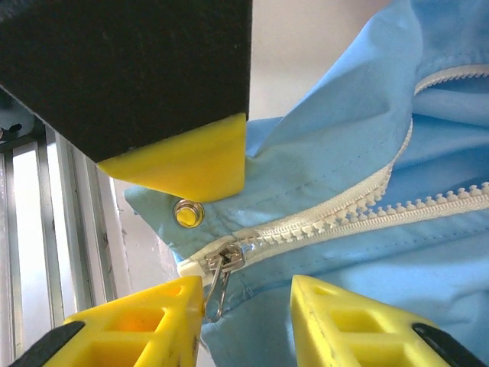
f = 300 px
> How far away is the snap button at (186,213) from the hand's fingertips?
3.1 centimeters
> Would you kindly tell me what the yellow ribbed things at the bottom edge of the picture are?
They are the fingers of a gripper.
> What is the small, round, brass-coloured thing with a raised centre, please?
It looks like a metal snap button.
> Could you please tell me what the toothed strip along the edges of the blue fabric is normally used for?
It is normally used to fasten two edges of fabric together and open them again.
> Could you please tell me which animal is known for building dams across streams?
Beavers are known for building dams across streams.
